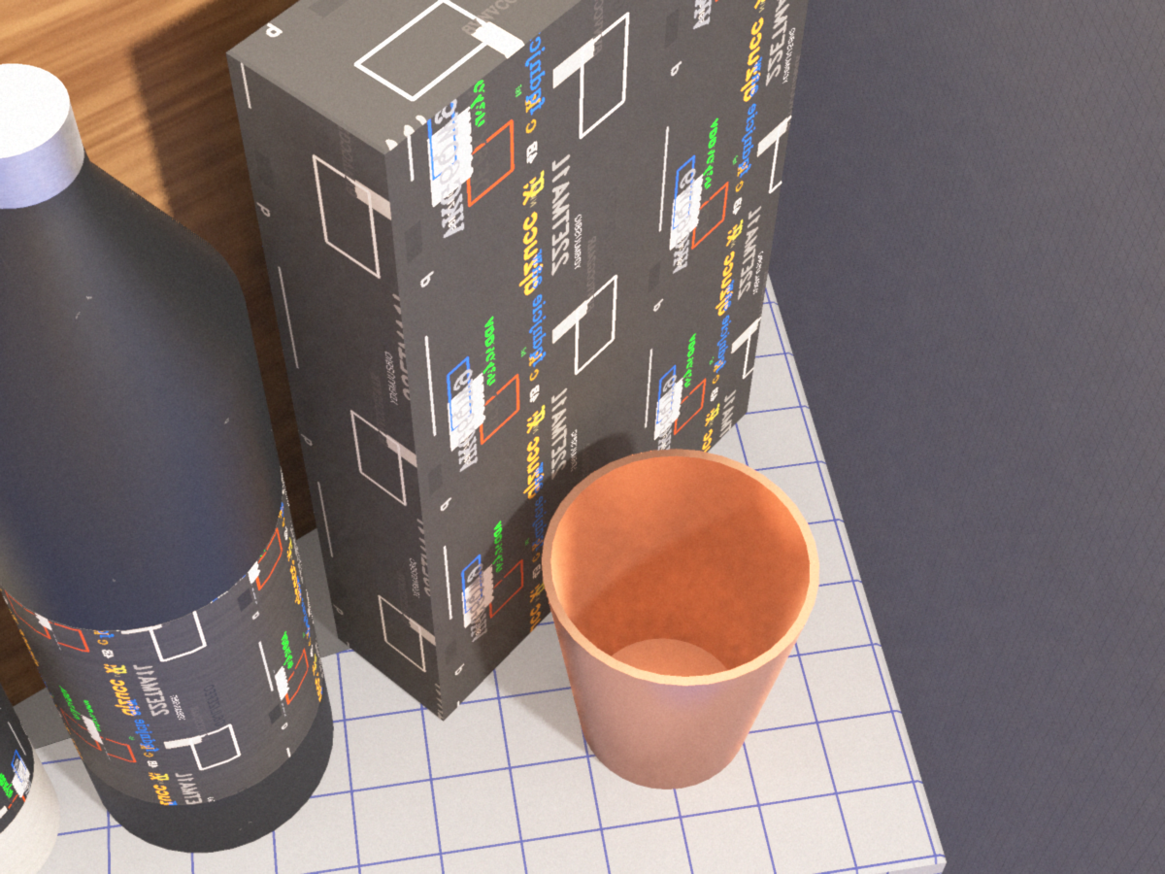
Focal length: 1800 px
Can you tell me whether the cup at column 676, row 607 or the box at column 504, row 279 is closer to the camera? Tell me briefly.
=> Looks like the box.
camera to the bottle at column 146, row 500 distance pls
In centimetres, please. Answer in a sentence.
=> It's about 46 centimeters away.
What depth does the camera see point column 748, row 595 at in centimetres? Answer in a sentence.
=> It's roughly 64 centimeters from the lens.
